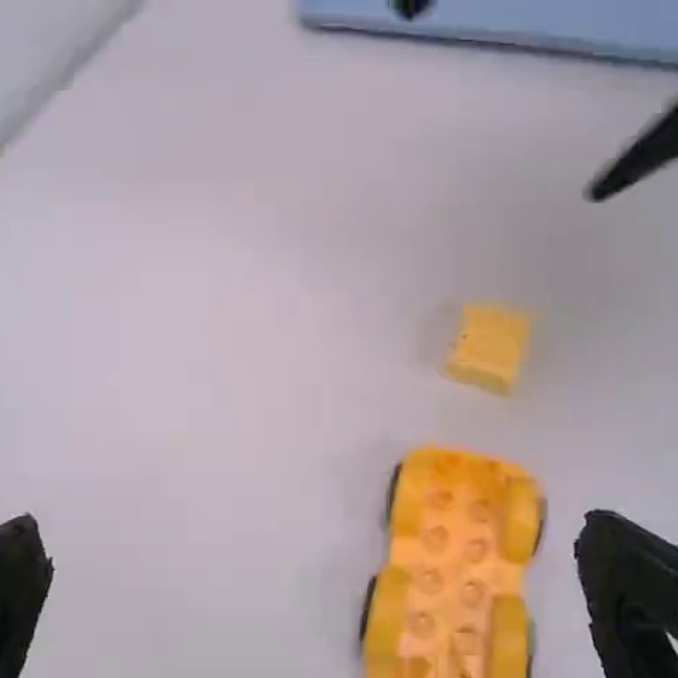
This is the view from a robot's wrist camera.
The scene depth at the yellow car is 8 in.
Measured sideways from the fingers, the position of the yellow car is 2 in right.
For the arm to point straight at the yellow car, its up/down shift in the gripper's own frame is 4 in down.
